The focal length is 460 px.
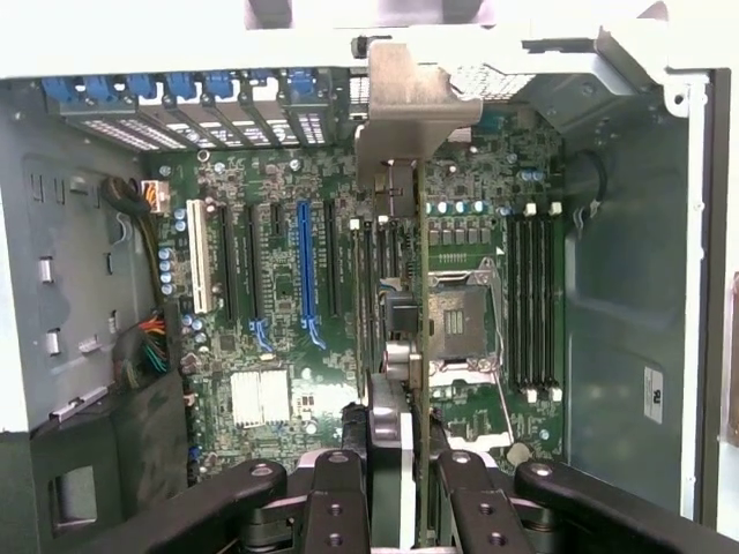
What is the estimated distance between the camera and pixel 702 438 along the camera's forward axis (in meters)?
0.225

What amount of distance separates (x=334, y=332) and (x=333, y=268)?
0.170 feet

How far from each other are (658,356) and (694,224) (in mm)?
75

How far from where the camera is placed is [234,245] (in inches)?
13.95

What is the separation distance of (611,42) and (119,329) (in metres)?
0.332

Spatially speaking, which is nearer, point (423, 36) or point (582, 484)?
point (582, 484)

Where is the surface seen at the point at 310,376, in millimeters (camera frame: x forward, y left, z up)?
(365, 47, -76)

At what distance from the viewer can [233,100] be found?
24.1 centimetres

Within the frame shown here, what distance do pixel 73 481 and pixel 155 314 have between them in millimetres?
127

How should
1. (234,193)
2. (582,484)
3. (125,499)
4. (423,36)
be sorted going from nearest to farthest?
(582,484) → (423,36) → (125,499) → (234,193)

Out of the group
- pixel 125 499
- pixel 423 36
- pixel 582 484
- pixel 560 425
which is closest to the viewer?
pixel 582 484

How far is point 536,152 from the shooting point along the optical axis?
35.8cm

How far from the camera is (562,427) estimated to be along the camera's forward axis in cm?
37.7

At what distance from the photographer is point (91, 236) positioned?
11.00 inches

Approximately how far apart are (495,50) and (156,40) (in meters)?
0.154

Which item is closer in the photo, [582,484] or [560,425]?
[582,484]

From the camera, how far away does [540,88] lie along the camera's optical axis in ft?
0.918

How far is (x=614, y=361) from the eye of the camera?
30.0 cm

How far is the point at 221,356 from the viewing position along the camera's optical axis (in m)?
0.361

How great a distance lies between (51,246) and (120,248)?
73 mm

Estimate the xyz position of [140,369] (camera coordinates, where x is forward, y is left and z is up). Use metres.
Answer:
(0.306, 0.154, -0.059)

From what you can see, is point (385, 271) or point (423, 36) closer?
point (423, 36)

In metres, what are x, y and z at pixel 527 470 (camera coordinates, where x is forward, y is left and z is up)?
(0.100, -0.035, -0.042)
